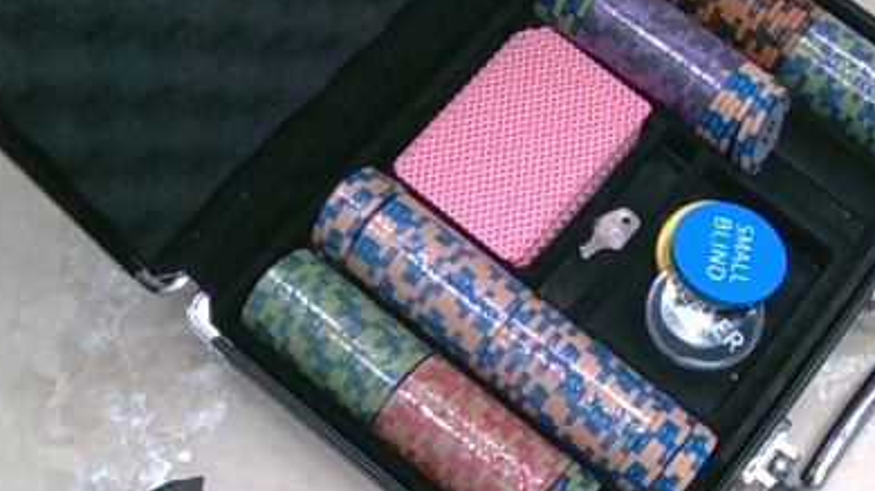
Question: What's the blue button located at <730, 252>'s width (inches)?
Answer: 1.9 in

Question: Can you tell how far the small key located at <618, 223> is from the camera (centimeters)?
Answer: 42.3 cm

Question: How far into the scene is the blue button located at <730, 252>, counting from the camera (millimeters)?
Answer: 406 mm

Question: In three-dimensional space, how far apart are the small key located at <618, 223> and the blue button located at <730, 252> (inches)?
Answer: 2.0 in

